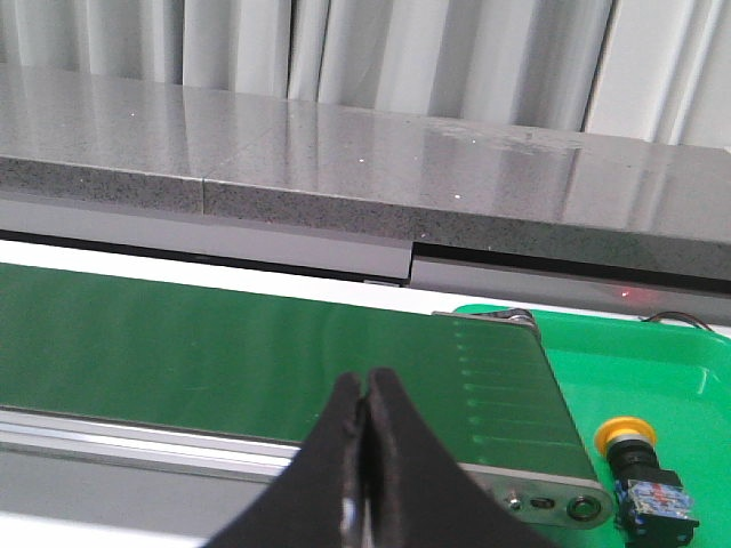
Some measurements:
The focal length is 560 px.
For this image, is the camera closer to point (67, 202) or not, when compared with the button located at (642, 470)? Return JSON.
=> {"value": false}
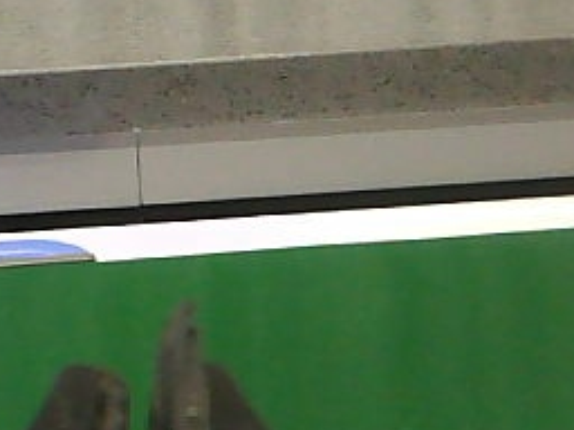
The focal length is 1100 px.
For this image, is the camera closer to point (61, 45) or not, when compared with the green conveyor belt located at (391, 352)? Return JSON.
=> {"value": false}
